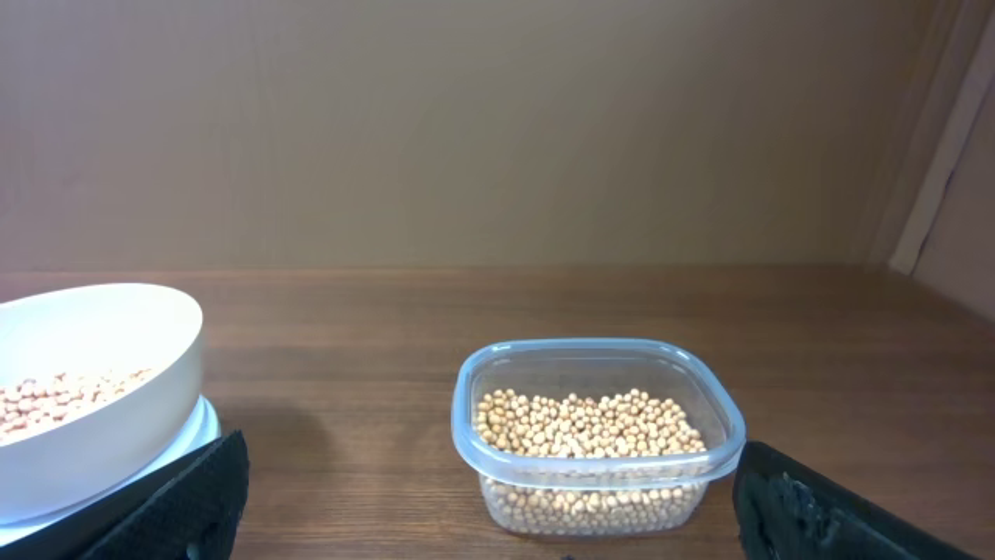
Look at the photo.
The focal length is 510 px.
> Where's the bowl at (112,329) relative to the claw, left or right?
left
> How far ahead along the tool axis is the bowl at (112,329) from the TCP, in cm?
23.2 cm
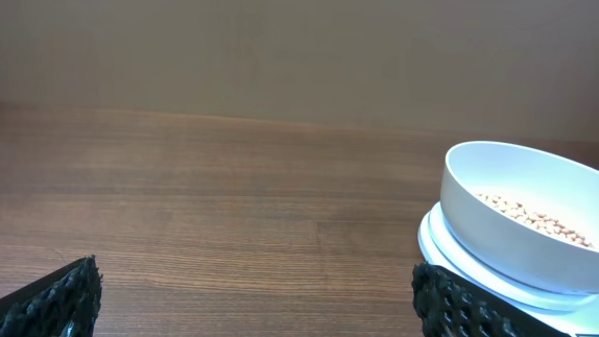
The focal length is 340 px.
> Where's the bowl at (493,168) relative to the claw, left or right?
right
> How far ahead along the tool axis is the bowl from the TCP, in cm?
25.6 cm
